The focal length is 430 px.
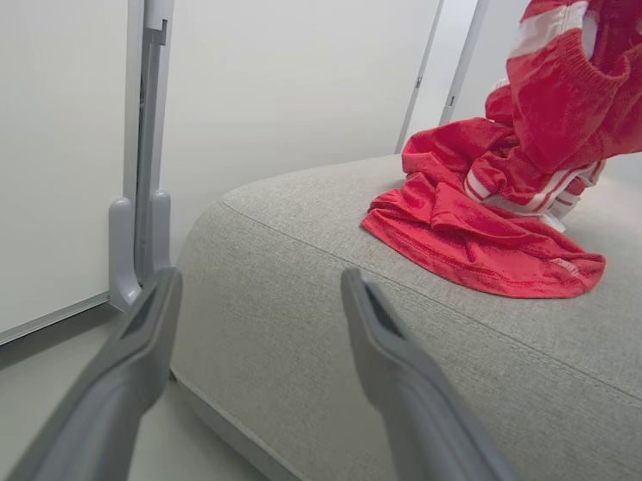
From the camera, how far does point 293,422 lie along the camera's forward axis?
15.27 inches

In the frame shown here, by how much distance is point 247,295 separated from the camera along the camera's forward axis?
1.289 ft

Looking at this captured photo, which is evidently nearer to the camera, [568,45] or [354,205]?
[568,45]

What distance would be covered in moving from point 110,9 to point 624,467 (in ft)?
2.180

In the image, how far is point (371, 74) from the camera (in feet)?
3.821

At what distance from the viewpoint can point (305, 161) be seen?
1.058 metres

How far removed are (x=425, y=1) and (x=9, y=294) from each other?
127.5 centimetres

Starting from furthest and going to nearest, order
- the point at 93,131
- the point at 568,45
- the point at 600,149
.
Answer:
the point at 93,131 > the point at 600,149 > the point at 568,45

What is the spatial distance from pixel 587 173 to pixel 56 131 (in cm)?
58.3

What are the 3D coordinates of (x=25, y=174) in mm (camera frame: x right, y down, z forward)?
(-363, -83, 482)

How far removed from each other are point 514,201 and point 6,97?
536 millimetres

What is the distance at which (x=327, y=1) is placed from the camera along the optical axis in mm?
873

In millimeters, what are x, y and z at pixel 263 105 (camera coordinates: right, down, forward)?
(-113, -268, 836)

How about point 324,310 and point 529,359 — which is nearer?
point 529,359

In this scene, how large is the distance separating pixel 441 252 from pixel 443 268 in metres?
0.014

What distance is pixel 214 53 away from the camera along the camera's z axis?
678 mm

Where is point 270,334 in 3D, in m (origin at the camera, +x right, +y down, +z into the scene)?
(-0.047, 0.086, 0.383)

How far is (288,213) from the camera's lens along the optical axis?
410 mm

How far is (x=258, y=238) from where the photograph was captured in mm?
397

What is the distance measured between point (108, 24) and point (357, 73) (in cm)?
70.0

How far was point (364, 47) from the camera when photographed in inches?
42.08

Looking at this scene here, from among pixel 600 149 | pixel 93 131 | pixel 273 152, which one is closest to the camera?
pixel 600 149
